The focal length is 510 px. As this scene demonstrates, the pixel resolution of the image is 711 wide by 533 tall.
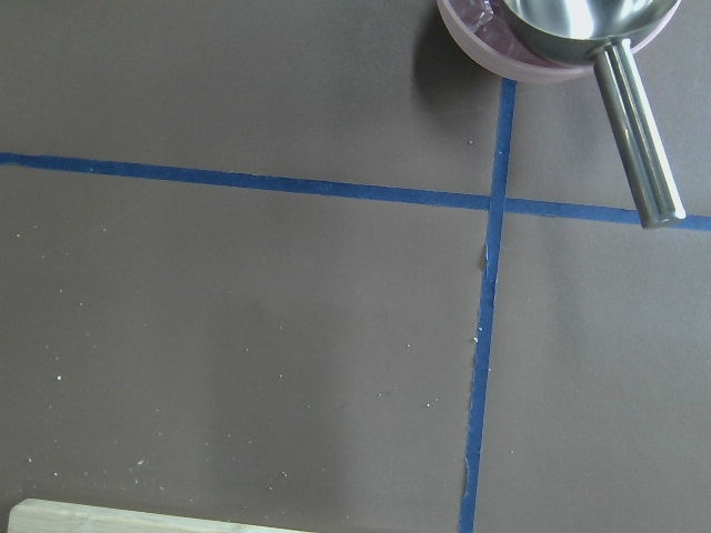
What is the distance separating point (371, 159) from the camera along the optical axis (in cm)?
35.9

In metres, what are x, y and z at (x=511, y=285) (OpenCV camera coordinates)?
(0.107, 0.015, 0.354)

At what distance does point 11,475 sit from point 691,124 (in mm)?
537

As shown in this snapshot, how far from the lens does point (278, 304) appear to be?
1.179ft

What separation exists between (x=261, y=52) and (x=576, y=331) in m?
0.293

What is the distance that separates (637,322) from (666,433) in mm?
78

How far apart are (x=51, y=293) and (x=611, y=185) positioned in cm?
40.0

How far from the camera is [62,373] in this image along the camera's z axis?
0.364m

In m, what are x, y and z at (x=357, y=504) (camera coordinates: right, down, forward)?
(0.000, 0.166, 0.355)

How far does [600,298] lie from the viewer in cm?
35.2

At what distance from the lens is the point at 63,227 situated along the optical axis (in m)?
0.365

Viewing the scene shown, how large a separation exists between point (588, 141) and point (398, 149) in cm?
13.1

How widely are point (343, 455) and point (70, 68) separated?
0.337 metres

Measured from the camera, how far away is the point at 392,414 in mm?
355

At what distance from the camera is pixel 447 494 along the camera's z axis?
1.157 ft

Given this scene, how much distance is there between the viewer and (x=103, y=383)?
363 mm

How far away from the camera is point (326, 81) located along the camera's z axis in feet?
1.185

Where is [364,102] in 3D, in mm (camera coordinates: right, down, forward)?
(6, -114, 360)
